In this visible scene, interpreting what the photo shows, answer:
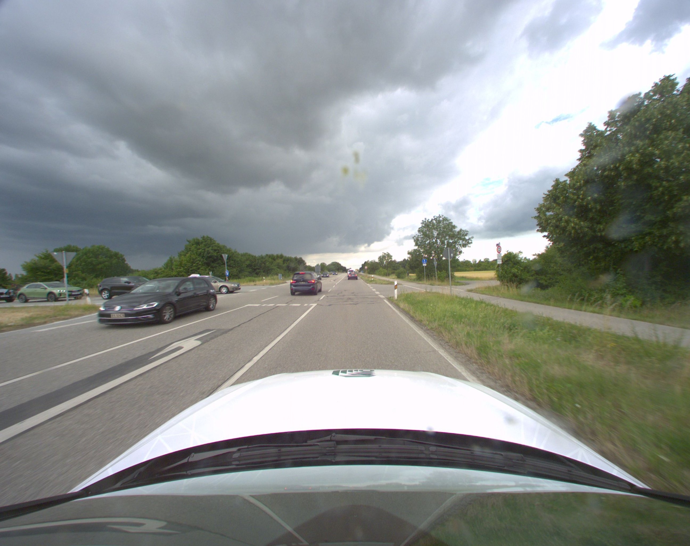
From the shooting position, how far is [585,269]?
39.6 feet

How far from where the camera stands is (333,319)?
839cm

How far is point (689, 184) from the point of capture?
7782 millimetres

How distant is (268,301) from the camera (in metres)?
14.2

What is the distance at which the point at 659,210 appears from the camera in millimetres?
8844

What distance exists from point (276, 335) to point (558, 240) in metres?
14.2

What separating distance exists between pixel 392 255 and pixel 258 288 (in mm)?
48871

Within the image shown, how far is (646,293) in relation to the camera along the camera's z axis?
10352mm

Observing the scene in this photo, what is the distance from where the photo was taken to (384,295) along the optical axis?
16.5 meters

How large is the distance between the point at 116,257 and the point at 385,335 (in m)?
58.5

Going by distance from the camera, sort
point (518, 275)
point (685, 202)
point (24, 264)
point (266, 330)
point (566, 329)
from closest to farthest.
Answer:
point (566, 329), point (266, 330), point (685, 202), point (518, 275), point (24, 264)

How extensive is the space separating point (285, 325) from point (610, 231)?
12.7 m

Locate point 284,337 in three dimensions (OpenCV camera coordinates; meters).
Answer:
(-1.59, 1.58, 6.29)

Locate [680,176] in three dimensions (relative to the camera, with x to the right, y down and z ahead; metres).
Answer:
(9.65, -2.72, 7.54)

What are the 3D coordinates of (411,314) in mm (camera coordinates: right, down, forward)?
(2121, 1450, 8815)

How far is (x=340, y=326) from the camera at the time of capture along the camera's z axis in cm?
720

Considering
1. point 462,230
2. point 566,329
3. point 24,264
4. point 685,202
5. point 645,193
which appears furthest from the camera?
point 24,264

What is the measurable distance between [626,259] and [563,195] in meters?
4.63

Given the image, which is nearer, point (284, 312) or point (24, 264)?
point (284, 312)

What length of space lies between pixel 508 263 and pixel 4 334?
24684mm

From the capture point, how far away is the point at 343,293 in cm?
1811

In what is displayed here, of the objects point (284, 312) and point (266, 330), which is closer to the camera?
point (266, 330)

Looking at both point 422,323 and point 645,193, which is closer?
point 422,323
